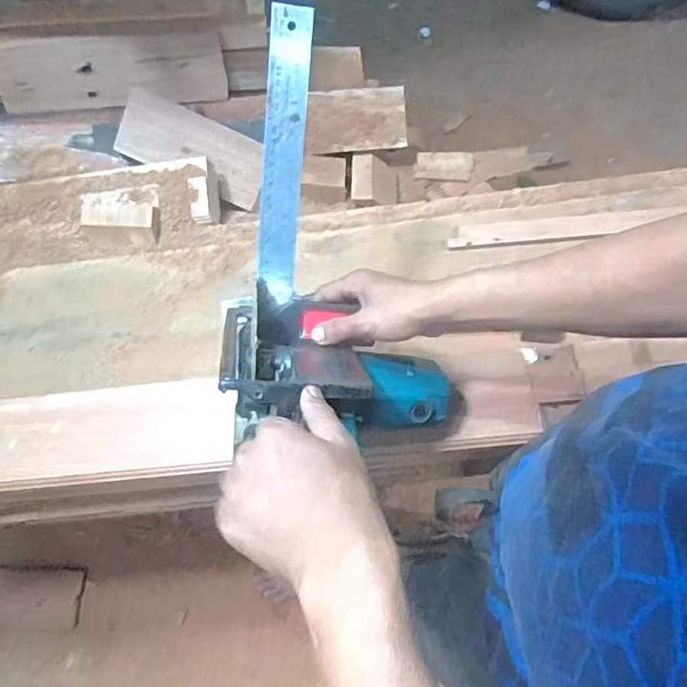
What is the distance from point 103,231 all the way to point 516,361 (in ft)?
2.150

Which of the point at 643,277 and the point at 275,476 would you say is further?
the point at 643,277

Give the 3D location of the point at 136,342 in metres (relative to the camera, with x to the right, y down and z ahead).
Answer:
(-0.303, -0.002, 0.820)

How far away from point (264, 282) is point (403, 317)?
0.484 feet

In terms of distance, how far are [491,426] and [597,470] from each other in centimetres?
31.4

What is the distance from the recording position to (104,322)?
836 mm

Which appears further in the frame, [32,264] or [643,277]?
[32,264]

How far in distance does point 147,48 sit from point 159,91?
70 mm

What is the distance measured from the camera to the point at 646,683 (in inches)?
8.73

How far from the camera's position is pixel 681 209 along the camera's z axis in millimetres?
804

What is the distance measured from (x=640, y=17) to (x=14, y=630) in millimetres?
2594

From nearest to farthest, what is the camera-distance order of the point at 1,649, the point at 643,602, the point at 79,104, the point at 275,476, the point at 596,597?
1. the point at 643,602
2. the point at 596,597
3. the point at 275,476
4. the point at 79,104
5. the point at 1,649

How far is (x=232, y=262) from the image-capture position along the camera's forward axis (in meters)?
0.853

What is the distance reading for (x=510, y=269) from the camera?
467mm

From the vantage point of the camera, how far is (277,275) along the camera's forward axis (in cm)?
54.8

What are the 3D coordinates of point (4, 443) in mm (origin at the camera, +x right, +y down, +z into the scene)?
(-404, 119, 673)

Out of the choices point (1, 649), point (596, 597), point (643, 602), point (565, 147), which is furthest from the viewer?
point (565, 147)

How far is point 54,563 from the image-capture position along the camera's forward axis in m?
1.312

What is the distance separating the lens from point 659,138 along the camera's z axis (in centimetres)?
182.9

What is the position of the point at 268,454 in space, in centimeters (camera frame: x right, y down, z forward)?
(-4.6, 6.8, 34.8)

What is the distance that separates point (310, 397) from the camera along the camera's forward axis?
415 mm

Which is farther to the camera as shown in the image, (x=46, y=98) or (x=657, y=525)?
(x=46, y=98)

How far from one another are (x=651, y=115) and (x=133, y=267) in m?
1.794
